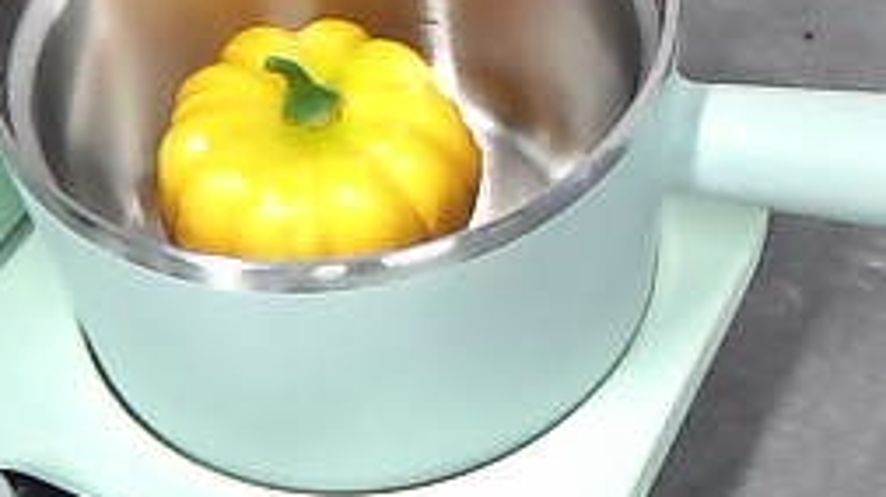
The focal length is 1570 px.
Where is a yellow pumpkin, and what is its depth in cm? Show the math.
Pixel: (316, 141)
Edges: (160, 151), (471, 131)
Apparent span = sqrt((471 - 160)^2 + (151 - 131)^2) = 312 px
Physical span: about 7.6 cm
Distance from the camera = focal length * physical span / apparent span = 1570 * 7.6 / 312 = 38.2 cm
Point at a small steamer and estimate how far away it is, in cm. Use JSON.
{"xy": [337, 330], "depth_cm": 32.4}
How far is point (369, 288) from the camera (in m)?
0.314
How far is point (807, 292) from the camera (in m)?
0.472
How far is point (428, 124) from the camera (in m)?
0.381
